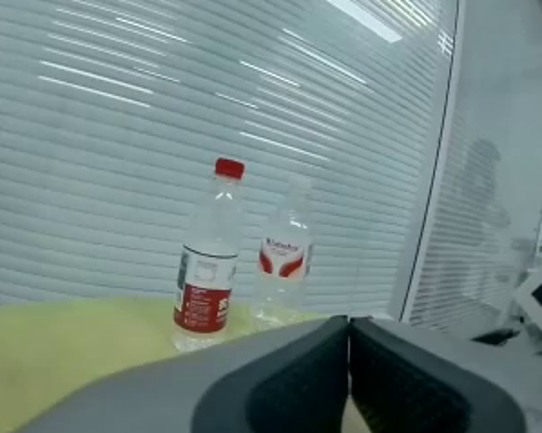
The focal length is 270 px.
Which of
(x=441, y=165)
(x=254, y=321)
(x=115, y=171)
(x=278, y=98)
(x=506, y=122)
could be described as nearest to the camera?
(x=254, y=321)

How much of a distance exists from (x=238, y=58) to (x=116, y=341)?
0.462 metres

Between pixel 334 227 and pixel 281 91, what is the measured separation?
0.958ft

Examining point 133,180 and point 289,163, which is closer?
point 133,180

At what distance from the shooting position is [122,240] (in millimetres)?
439

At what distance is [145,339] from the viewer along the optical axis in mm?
364

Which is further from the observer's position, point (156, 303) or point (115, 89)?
point (156, 303)

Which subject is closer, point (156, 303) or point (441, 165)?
point (156, 303)

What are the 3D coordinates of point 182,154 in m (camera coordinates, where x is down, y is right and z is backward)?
(-0.097, -0.146, -0.445)

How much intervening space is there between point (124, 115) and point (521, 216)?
1387mm

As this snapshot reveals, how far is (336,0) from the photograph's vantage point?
457 mm

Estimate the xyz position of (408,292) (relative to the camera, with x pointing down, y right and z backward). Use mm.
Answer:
(212, 352, -652)

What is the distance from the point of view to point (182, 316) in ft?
1.020

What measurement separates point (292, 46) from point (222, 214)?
0.355 metres

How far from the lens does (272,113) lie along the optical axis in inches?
18.69

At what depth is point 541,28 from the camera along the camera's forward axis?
2.476ft

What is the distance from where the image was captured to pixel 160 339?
1.214 feet

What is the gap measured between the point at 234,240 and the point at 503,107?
102.0 centimetres

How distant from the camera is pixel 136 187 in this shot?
433 millimetres

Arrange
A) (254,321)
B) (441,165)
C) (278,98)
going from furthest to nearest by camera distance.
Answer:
(441,165)
(278,98)
(254,321)

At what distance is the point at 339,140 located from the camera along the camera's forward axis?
52.5cm

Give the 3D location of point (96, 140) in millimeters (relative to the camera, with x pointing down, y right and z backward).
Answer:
(-108, -272, -399)

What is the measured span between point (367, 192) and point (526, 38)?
3.817 ft
